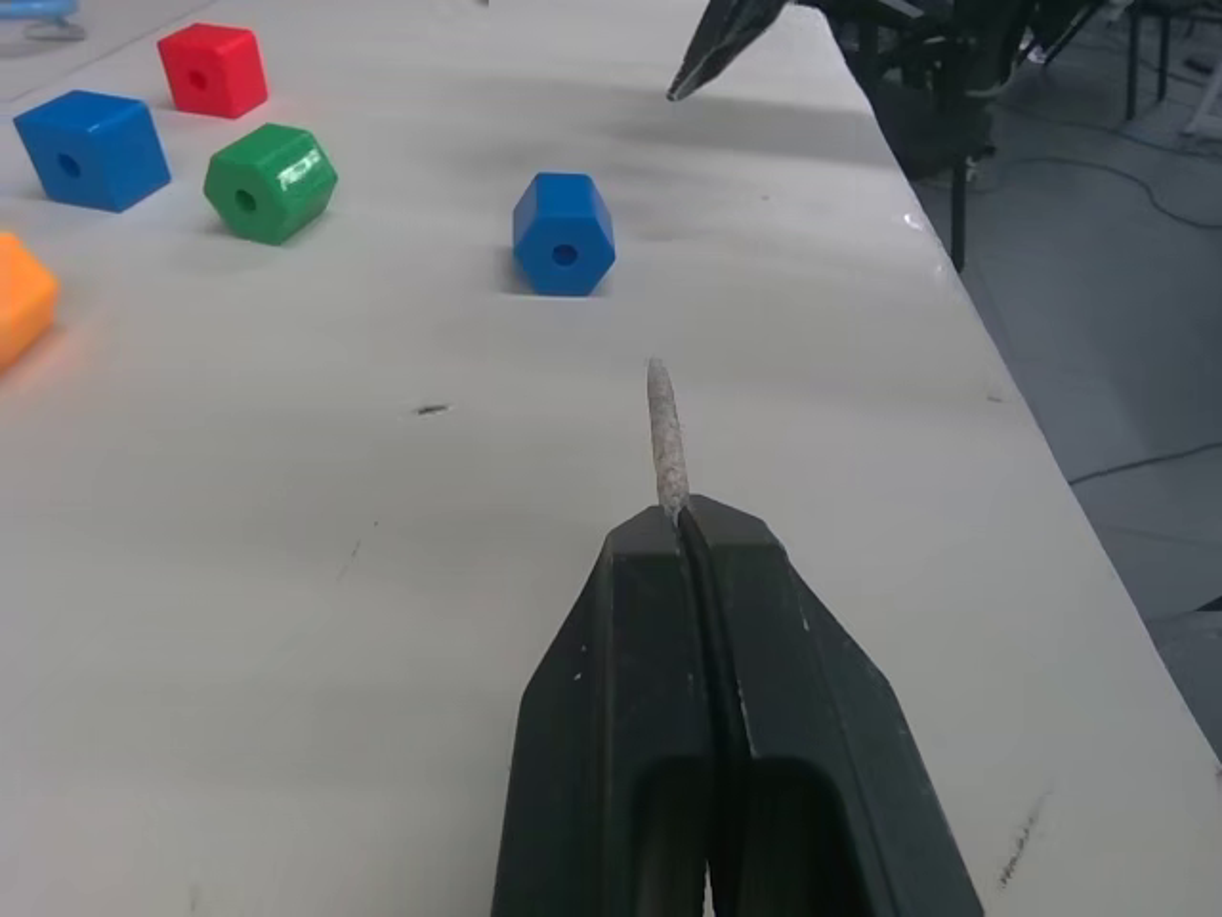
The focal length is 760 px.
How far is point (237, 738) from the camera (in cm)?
12.8
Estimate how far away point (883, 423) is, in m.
0.20
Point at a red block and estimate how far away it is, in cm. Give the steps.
Pixel: (214, 65)
Edges: (169, 82), (260, 59)
Size in the image = √((260 − 169)² + (82 − 59)²) = 94 px
Real size ≈ 3.9 cm
Depth = focal length × real size / size in the image = 760 × 3.9 / 94 = 31.5 cm
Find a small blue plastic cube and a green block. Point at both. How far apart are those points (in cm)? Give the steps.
Small blue plastic cube: at (90, 142), depth ≈ 24.4 cm
Green block: at (270, 182), depth ≈ 23.5 cm
Difference in the image plane ≈ 6.5 cm
Depth difference = 24.4 − 23.5 = 0.9 cm
Straight-line distance = √(difference in the image plane² + depth difference²) = √(6.5² + 0.9²) = 6.6 cm
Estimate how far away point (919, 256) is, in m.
0.28
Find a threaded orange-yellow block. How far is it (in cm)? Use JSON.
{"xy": [27, 285], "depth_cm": 19.4}
